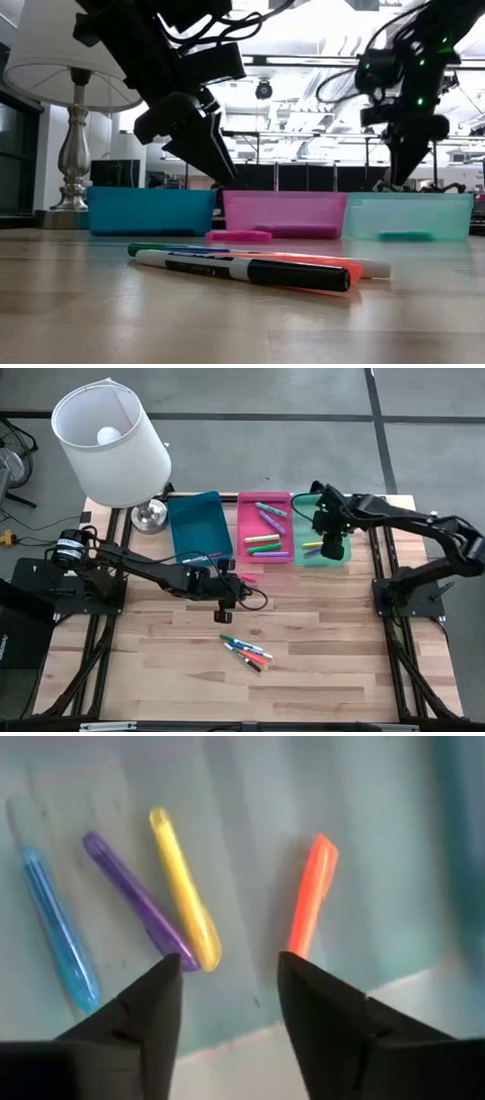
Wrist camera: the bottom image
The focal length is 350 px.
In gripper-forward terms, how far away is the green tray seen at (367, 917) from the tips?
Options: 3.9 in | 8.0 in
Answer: 3.9 in
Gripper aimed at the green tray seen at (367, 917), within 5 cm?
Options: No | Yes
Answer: No
